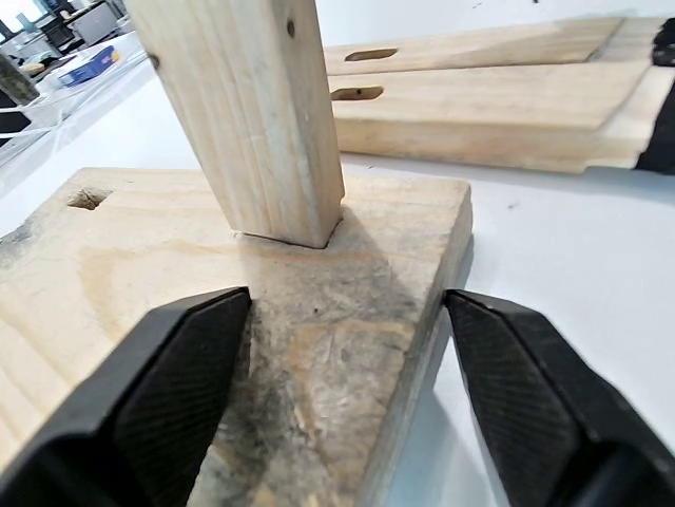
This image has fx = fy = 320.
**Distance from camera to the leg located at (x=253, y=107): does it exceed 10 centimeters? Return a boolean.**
false

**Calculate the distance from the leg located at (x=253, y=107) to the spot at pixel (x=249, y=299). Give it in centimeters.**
Estimated: 5.3 centimeters.

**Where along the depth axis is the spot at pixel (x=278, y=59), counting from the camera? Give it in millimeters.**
Roughly 71 millimeters.

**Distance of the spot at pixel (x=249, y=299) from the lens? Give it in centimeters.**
9.8 centimeters, roughly.

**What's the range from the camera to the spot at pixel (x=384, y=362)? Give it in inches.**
3.1 inches, roughly.

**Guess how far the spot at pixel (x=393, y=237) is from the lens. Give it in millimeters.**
Approximately 100 millimeters.

